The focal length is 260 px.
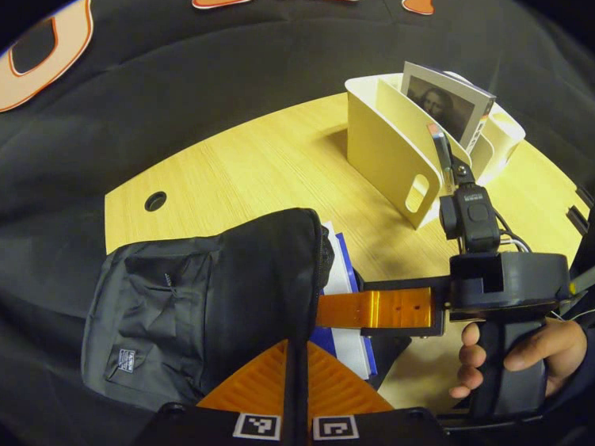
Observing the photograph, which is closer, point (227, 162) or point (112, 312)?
point (112, 312)

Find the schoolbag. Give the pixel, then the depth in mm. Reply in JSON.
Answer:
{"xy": [201, 297], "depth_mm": 317}

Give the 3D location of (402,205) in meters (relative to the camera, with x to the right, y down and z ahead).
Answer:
(0.183, -0.038, 0.419)

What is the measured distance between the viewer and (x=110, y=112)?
0.39 metres

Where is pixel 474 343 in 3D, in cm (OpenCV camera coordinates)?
(13.5, 9.8, 13.5)

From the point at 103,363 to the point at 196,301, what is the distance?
0.20 meters

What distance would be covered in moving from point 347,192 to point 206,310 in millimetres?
343

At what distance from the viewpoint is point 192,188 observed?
0.53 metres

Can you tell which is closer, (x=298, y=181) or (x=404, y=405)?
(x=404, y=405)

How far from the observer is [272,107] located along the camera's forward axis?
25.42 inches

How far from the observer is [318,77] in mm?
615

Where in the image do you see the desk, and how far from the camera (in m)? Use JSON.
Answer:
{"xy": [257, 170], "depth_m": 0.534}

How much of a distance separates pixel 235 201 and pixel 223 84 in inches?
13.10

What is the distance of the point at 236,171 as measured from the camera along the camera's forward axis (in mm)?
540

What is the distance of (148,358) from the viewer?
0.841 ft

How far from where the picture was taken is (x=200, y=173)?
1.807 ft

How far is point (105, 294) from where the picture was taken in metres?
0.30

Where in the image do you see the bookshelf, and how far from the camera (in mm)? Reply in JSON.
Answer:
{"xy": [399, 146], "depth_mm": 333}

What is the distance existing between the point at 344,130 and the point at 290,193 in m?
0.26

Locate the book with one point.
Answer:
[341,270]
